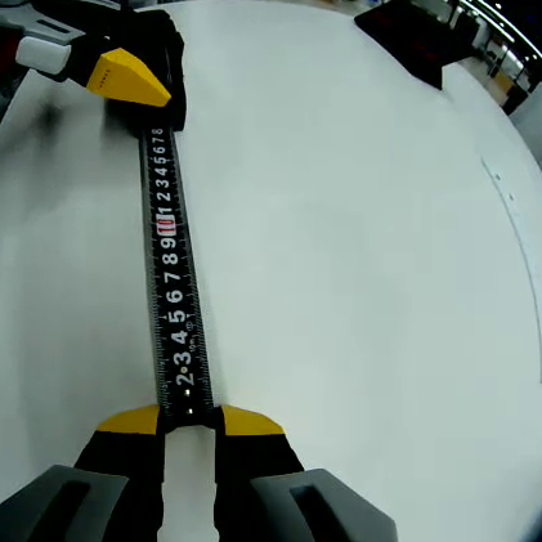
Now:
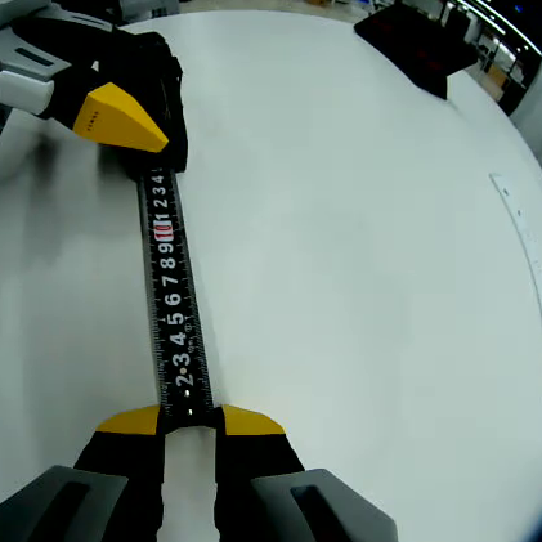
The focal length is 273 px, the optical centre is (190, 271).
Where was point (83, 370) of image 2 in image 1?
[75, 308]
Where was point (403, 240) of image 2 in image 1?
[391, 204]
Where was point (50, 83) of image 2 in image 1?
[68, 46]
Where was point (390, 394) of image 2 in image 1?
[381, 348]
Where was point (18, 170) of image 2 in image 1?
[24, 136]
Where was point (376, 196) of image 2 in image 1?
[364, 163]
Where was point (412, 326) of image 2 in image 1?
[401, 283]
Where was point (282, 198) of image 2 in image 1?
[273, 158]
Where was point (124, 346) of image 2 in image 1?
[116, 285]
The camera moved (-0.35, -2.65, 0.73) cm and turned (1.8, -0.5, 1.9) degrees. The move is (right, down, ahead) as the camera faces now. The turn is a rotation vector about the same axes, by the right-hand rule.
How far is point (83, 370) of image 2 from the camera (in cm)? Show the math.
Match in image 1: (75, 308)
Lens distortion: too large to triangulate
Estimated depth: about 13.5 cm
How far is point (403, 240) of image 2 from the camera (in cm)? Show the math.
Match in image 1: (391, 204)
Lens distortion: too large to triangulate
Estimated depth: about 14.5 cm
